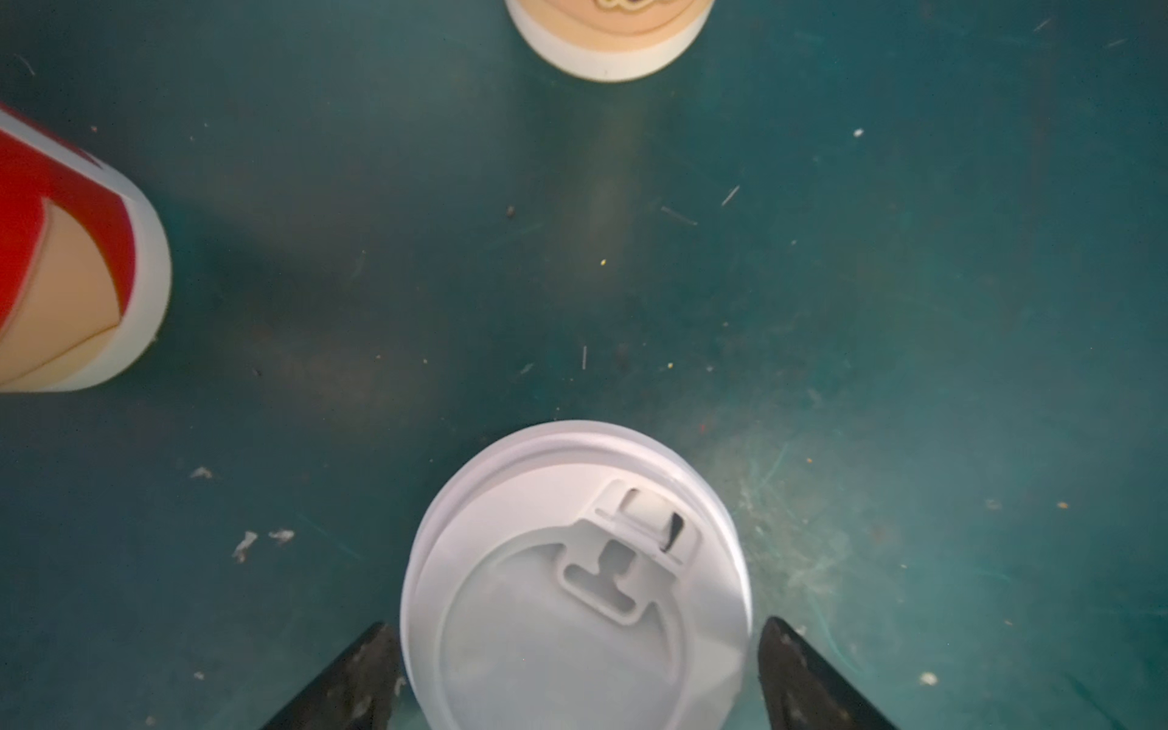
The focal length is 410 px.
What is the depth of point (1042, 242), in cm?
11.4
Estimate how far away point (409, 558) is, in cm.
11.2
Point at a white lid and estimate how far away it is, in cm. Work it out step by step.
Pixel: (578, 591)
Edge pixels: (406, 575), (746, 575)
Size in pixels = 746 − 406 = 340 px
Actual size ≈ 8.2 cm
Depth = focal length × actual size / size in pixels = 410 × 8.2 / 340 = 9.9 cm
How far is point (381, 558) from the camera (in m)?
0.111
